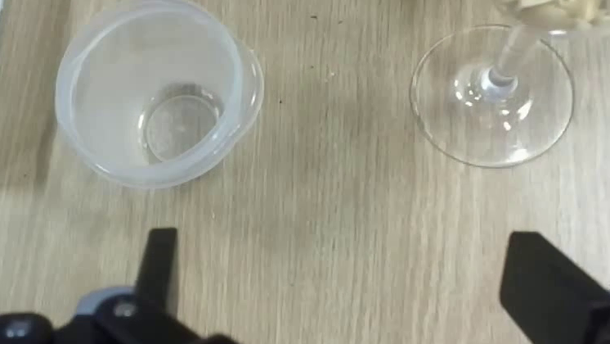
**Question:** which is deeper the spot at pixel (242, 119) or the spot at pixel (206, 97)
(a) the spot at pixel (242, 119) (b) the spot at pixel (206, 97)
**Answer:** b

**Question:** In three-dimensional space, how far apart are the spot at pixel (441, 82) and the bowl at (156, 92)?
(a) 5.4 centimeters (b) 10.8 centimeters (c) 7.7 centimeters (d) 15.4 centimeters
**Answer:** d

**Question:** Tell me how far into the scene the bowl at (156, 92) sits, measured from the camera.
(a) 47.9 centimeters (b) 33.1 centimeters
**Answer:** b

**Question:** Let me check the distance from the spot at pixel (206, 97) to the spot at pixel (121, 100).
(a) 4.6 centimeters (b) 2.2 centimeters (c) 1.5 centimeters (d) 3.1 centimeters
**Answer:** a

**Question:** What is the true 3D distance from the spot at pixel (312, 339) to the spot at pixel (540, 172)?
(a) 6.6 centimeters (b) 57.6 centimeters (c) 13.6 centimeters (d) 28.0 centimeters
**Answer:** c

**Question:** Guess how far the spot at pixel (312, 339) is from the lens.
(a) 42.1 centimeters (b) 29.1 centimeters
**Answer:** b

**Question:** What's the distance between the spot at pixel (242, 119) and the spot at pixel (186, 20)?
(a) 20.5 centimeters (b) 6.1 centimeters (c) 11.2 centimeters (d) 37.7 centimeters
**Answer:** b

